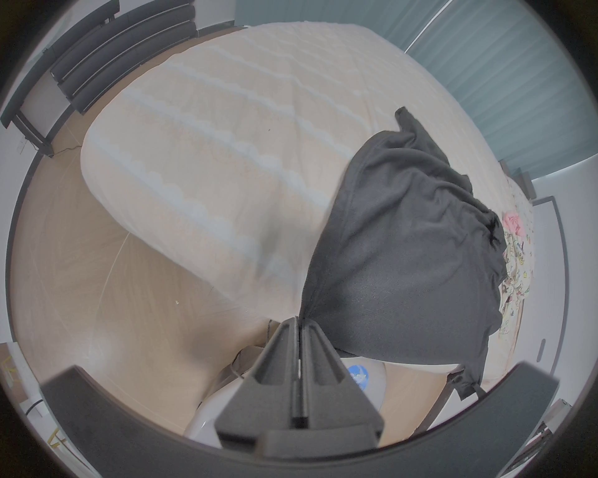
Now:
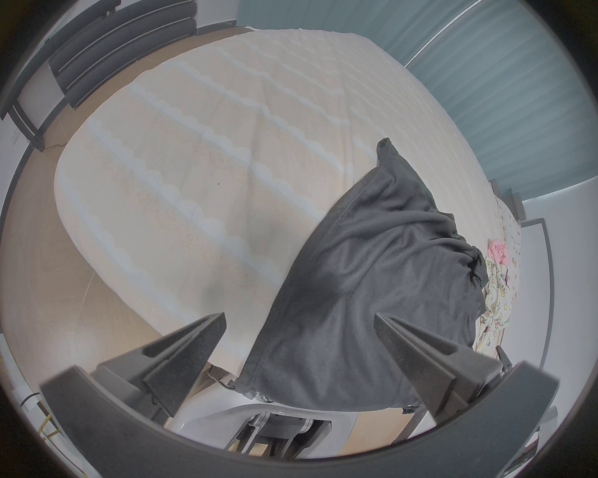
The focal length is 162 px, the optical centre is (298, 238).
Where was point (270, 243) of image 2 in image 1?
[321, 177]
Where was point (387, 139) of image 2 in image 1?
[403, 108]
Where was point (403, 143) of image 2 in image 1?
[415, 114]
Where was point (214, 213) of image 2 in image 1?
[269, 151]
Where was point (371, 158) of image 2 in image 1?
[391, 123]
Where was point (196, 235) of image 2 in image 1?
[253, 167]
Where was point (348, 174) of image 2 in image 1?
[374, 131]
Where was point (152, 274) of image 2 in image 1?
[206, 204]
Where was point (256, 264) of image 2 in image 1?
[310, 194]
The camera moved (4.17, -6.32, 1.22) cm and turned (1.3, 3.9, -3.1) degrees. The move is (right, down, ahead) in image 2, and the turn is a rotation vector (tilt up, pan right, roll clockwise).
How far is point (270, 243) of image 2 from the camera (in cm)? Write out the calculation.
Same point in image 1: (321, 177)
Lens distortion: small
Without the rotation = (321, 177) rotated by (-1.3, -3.9, 3.1) degrees = (313, 183)
Disparity in y = 183 - 243 = -60 px
Pixels from centre = 183 - 238 = -55 px
Depth = (focal length * move down - pixels from centre * move ahead) / disparity = (162 * (-6.32) - (-55) * 1.22) / (-60) = (-1023.84 - (-67.1)) / (-60) = -956.74 / (-60) = 15.9 cm
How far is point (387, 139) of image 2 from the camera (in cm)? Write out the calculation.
Same point in image 1: (403, 108)
Lens distortion: too large to triangulate
Depth ~ 22.0 cm
